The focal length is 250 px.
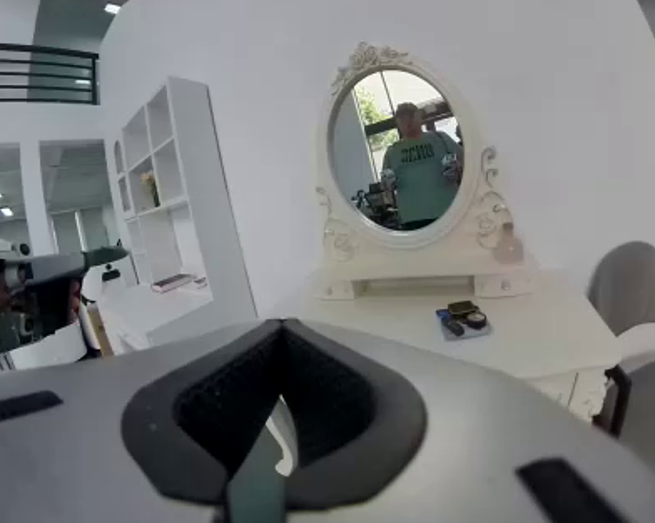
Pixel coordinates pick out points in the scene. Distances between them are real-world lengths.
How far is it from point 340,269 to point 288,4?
3.860 ft

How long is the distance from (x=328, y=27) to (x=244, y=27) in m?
0.510

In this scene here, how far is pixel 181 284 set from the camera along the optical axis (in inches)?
55.91

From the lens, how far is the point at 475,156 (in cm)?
69.4

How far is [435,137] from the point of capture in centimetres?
76.2

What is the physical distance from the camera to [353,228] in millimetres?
952

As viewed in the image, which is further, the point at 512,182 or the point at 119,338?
the point at 119,338

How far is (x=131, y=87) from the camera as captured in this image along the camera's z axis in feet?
4.832

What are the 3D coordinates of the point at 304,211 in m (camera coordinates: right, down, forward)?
(-0.093, -0.210, 1.052)

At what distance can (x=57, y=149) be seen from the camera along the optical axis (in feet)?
5.934

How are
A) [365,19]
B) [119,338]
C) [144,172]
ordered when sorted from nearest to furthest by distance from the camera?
[365,19] < [119,338] < [144,172]

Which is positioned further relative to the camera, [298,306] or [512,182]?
[298,306]

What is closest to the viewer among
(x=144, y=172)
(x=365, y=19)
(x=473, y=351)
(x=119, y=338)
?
(x=473, y=351)

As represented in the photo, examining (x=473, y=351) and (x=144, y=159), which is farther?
(x=144, y=159)

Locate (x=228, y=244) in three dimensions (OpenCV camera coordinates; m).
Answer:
(-0.512, -0.075, 1.244)

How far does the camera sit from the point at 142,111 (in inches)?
41.53

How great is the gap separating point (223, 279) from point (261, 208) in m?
0.415

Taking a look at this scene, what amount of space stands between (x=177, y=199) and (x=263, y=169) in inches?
18.12

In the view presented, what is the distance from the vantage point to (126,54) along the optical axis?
4.611 feet

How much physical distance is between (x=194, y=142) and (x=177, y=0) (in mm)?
1273

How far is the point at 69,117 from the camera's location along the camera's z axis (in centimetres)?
166.9

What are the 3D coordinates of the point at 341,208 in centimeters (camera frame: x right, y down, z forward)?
(5.7, -19.9, 94.2)

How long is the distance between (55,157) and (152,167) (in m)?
2.780
